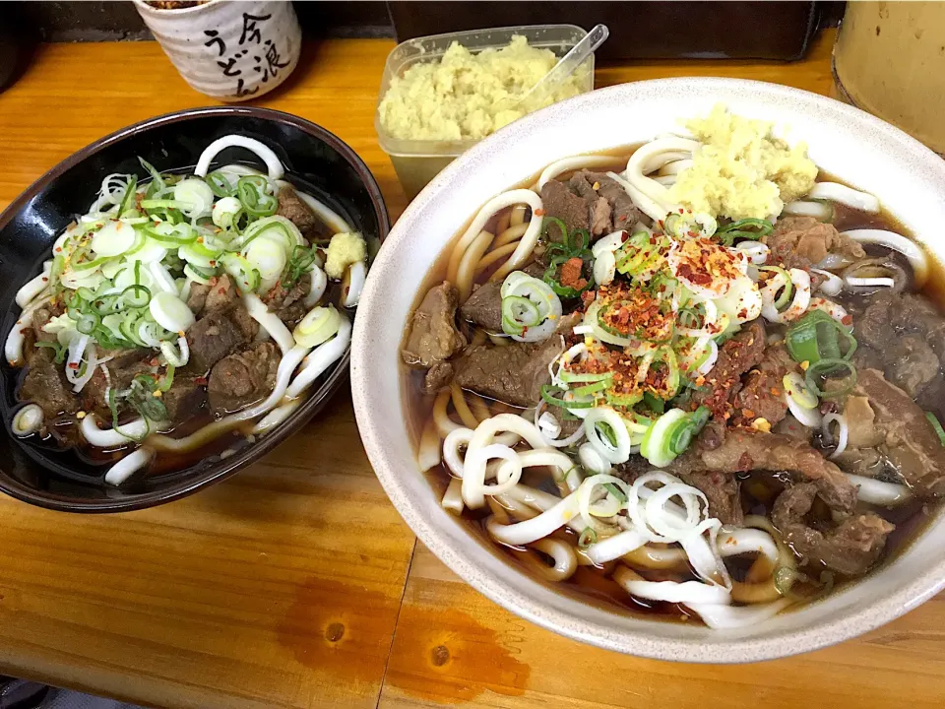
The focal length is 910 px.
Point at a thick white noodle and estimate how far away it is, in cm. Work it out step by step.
Position in the image: (238, 416)
Edge pixels: (157, 449), (307, 353)
Size in the image = √((307 - 157)² + (449 - 353)²) = 178 px
Actual size ≈ 7.3 cm
Depth = focal length · actual size / size in the image = 910 · 7.3 / 178 = 37.3 cm
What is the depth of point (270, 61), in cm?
47.9
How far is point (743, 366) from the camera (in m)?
0.316
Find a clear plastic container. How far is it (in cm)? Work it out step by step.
Position in the image: (433, 48)
Edge pixels: (384, 151), (575, 25)
Size in the image = √((575 - 384)² + (151 - 25)²) = 229 px
Actual size ≈ 11.1 cm
Depth = focal length · actual size / size in the image = 910 · 11.1 / 229 = 44.1 cm
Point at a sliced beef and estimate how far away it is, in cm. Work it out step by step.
Position in the image: (775, 460)
Edge pixels: (686, 452), (855, 489)
Size in the image = √((855 - 686)² + (489 - 452)²) = 173 px
Actual size ≈ 5.8 cm
Depth = focal length · actual size / size in the image = 910 · 5.8 / 173 = 30.5 cm
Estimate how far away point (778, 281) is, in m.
0.323
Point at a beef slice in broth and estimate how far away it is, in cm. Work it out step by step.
Position in the image: (434, 328)
Edge pixels: (421, 368), (449, 282)
Size in the image = √((449 - 421)² + (368 - 282)²) = 90 px
Actual size ≈ 3.4 cm
Depth = focal length · actual size / size in the image = 910 · 3.4 / 90 = 34.4 cm
